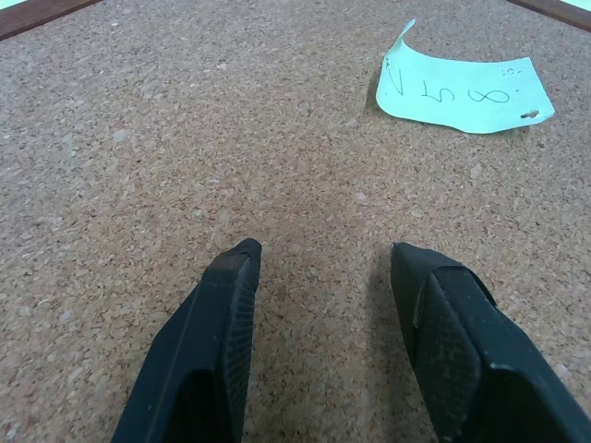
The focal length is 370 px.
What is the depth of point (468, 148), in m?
0.138
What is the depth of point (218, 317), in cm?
7.5
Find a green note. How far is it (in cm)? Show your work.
Position in the image: (473, 97)
Endpoints: (383, 61), (552, 116)
Span in the image = √((552 - 383)² + (116 - 61)²) = 178 px
True span ≈ 7.2 cm
Depth = focal length · true span / span in the image = 370 · 7.2 / 178 = 15.0 cm
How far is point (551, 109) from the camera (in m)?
0.147
